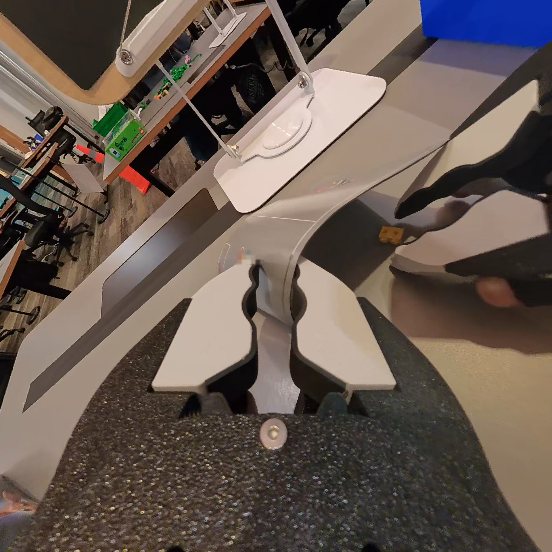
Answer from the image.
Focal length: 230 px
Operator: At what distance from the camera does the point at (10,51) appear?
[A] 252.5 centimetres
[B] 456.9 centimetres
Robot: B
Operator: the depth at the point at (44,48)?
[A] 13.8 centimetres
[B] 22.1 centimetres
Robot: B
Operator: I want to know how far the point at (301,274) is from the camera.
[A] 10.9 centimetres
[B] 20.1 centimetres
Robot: A
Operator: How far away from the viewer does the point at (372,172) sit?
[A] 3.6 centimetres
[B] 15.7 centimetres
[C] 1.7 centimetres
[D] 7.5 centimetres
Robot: B
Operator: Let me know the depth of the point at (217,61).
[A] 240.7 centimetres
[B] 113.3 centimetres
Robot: B
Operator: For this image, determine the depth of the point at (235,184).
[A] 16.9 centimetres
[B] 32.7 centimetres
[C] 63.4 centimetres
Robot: B
